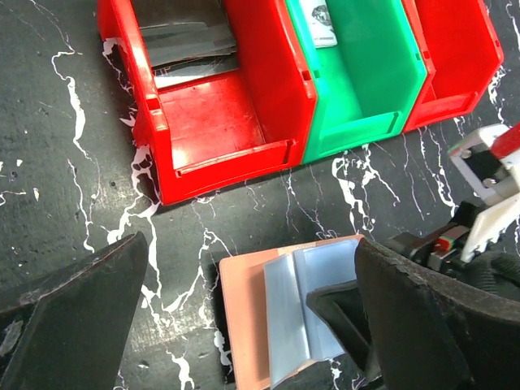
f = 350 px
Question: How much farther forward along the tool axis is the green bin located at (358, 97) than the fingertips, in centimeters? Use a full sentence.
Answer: Ignoring sideways offset, the green bin located at (358, 97) is ahead of the fingertips along the gripper's pointing direction by 23.1 cm.

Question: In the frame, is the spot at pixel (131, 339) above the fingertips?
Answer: No.

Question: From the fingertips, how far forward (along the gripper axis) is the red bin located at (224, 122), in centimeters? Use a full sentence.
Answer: Along where the gripper points, the separation between its tips and the red bin located at (224, 122) is 16.4 cm.

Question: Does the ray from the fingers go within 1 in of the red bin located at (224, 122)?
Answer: no

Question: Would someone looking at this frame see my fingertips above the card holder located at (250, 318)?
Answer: Yes.

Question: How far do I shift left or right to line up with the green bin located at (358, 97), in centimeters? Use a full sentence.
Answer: In the left-right direction, the green bin located at (358, 97) is displaced from the claw by 11.1 cm to the right.

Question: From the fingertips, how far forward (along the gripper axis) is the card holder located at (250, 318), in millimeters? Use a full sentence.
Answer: The forward offset of the card holder located at (250, 318) from the gripper's fingertips along the tool axis is 20 mm.

